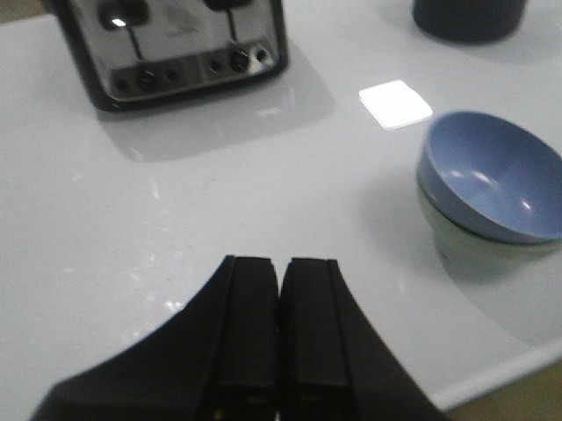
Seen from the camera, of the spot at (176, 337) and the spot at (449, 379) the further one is the spot at (449, 379).
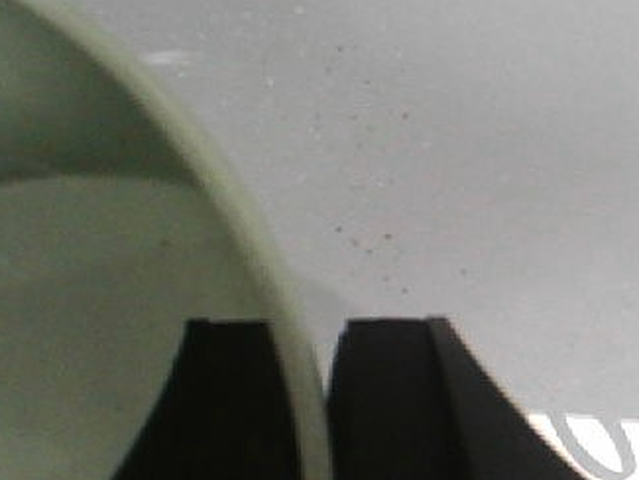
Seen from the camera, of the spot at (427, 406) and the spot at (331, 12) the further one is the spot at (331, 12).
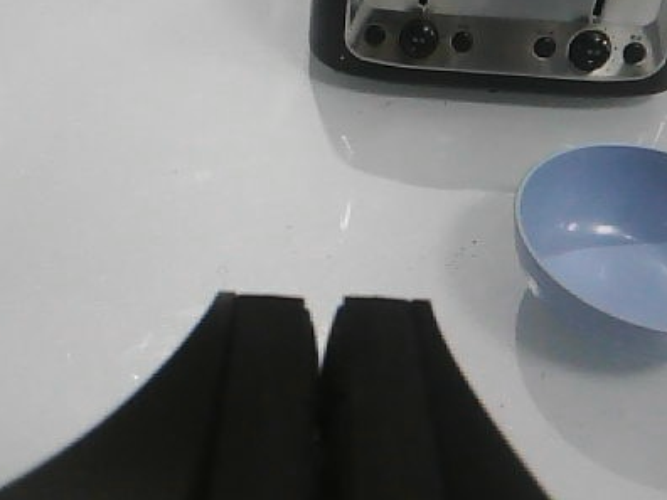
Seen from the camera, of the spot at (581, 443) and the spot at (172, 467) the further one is the spot at (581, 443).
